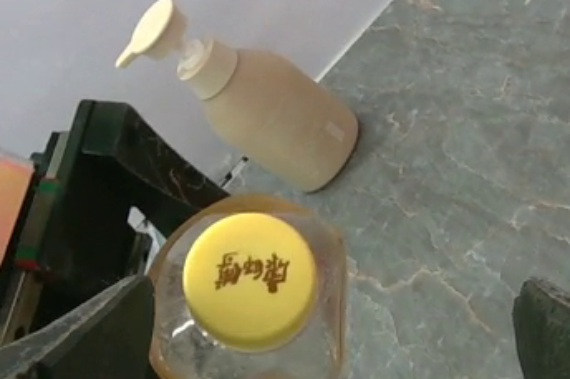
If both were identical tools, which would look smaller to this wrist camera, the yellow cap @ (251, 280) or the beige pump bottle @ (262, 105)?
The beige pump bottle
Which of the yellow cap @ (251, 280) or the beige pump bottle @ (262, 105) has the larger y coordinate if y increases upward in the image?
The beige pump bottle
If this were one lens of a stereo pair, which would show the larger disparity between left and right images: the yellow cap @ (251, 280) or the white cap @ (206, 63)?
The yellow cap
